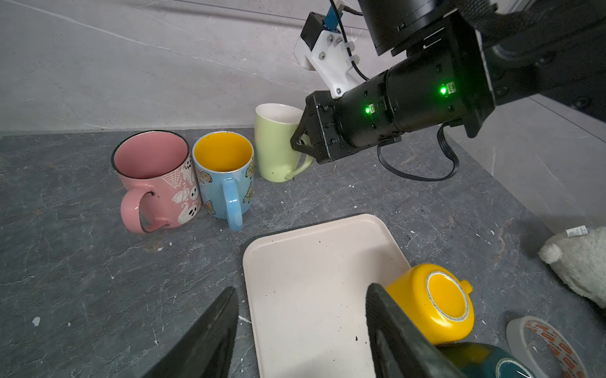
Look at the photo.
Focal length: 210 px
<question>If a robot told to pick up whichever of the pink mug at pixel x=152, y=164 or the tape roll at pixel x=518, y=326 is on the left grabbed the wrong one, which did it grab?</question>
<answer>The tape roll.</answer>
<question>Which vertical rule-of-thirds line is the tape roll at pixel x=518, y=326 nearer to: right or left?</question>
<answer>Right.</answer>
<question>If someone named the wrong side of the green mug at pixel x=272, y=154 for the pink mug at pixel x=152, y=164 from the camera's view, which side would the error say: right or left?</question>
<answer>Right.</answer>
